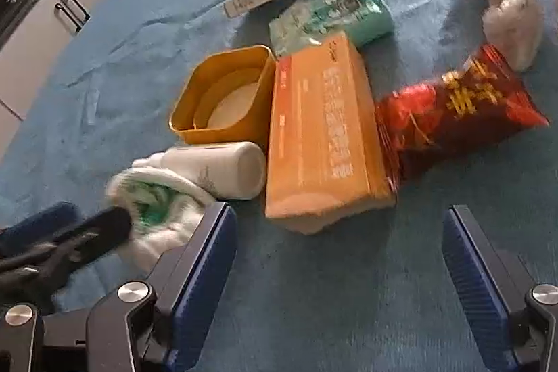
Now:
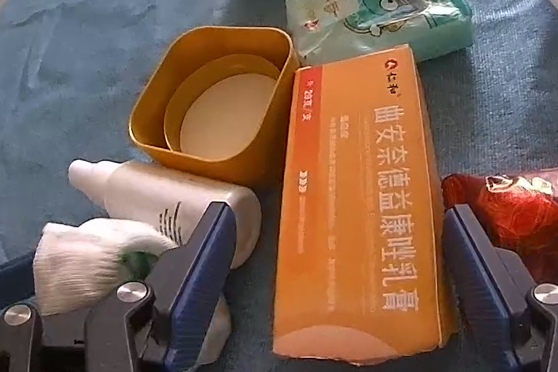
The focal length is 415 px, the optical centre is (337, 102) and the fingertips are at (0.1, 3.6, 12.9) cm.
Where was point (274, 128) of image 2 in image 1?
[265, 100]
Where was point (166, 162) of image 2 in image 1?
[196, 140]
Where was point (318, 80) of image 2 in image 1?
[289, 64]
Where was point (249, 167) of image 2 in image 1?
[252, 126]
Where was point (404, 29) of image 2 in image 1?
[342, 25]
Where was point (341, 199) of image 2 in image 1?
[304, 123]
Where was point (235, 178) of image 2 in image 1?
[243, 136]
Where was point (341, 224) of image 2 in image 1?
[305, 137]
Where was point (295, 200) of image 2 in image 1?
[278, 130]
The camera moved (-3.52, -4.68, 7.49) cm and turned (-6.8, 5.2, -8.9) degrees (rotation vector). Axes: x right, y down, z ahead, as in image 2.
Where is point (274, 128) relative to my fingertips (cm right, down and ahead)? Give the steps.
In image 1: (265, 100)
Lens distortion: small
Corrected for the turn = (265, 100) rotated by (6.8, -5.2, 8.9) degrees = (230, 36)
Disparity in y = 36 - 128 = -92 px
Pixels from centre = 36 - 102 = -66 px
Depth = (focal length * move down - pixels from centre * move ahead) / disparity = (415 * (-4.68) - (-66) * 7.49) / (-92) = (-1942.2 - (-494.34)) / (-92) = -1447.86 / (-92) = 15.7 cm
Right of the camera = (x - centre x) * depth / focal length = (274 - 337) * 15.7 / 415 = -2.4 cm
Down from the camera = (y - centre y) * depth / focal length = (128 - 102) * 15.7 / 415 = 1.0 cm
Offset = (right, down, depth) - fingertips = (-2.4, 1.0, 15.7) - (0.1, 3.6, 12.9) = (-2.5, -2.6, 2.8) cm
Between the fingers? no
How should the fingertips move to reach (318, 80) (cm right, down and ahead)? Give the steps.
In image 1: (289, 64)
Lens distortion: small
Corrected for the turn = (289, 64) rotated by (6.8, -5.2, 8.9) degrees = (260, 3)
Disparity in y = 3 - 80 = -77 px
Pixels from centre = 3 - 102 = -99 px
Depth = (focal length * move down - pixels from centre * move ahead) / disparity = (415 * (-4.68) - (-99) * 7.49) / (-77) = (-1942.2 - (-741.51)) / (-77) = -1200.69 / (-77) = 15.6 cm
Right of the camera = (x - centre x) * depth / focal length = (318 - 337) * 15.6 / 415 = -0.7 cm
Down from the camera = (y - centre y) * depth / focal length = (80 - 102) * 15.6 / 415 = -0.8 cm
Offset = (right, down, depth) - fingertips = (-0.7, -0.8, 15.6) - (0.1, 3.6, 12.9) = (-0.8, -4.4, 2.7) cm
Between the fingers? no
